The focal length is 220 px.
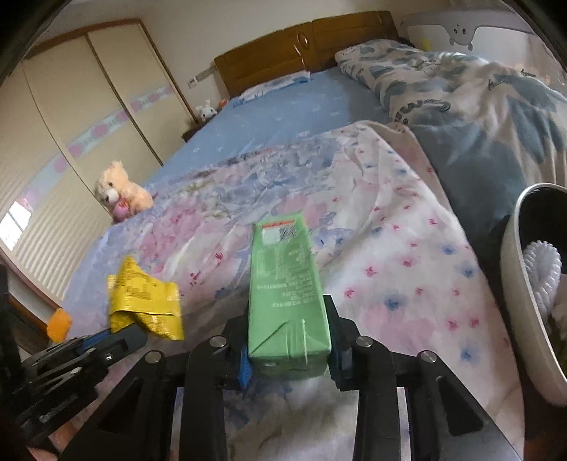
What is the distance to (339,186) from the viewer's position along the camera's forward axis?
21.7 cm

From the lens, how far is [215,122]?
138.6 cm

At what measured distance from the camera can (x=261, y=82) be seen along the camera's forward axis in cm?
181.5

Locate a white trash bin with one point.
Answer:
[523, 284]

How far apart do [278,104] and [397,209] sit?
44.20 inches

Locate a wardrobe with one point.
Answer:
[86,114]

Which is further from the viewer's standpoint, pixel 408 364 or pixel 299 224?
pixel 299 224

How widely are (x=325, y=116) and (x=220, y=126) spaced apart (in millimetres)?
819

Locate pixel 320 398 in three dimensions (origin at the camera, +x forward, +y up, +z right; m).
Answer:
(0.094, -0.091, 0.020)

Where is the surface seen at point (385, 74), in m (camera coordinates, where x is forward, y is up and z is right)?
(0.573, 0.559, 0.353)

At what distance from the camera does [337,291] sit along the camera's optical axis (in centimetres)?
13.8

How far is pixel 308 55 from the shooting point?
61.06 inches

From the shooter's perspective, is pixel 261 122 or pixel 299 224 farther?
pixel 261 122

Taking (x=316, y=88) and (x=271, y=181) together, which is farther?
(x=316, y=88)

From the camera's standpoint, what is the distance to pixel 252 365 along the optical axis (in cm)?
8.0

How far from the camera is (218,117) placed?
1526mm

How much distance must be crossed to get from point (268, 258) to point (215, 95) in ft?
8.309

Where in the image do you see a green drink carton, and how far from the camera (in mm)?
(283, 284), 102 mm

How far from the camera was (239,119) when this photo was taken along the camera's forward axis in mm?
1109

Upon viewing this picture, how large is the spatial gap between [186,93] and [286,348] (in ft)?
9.073
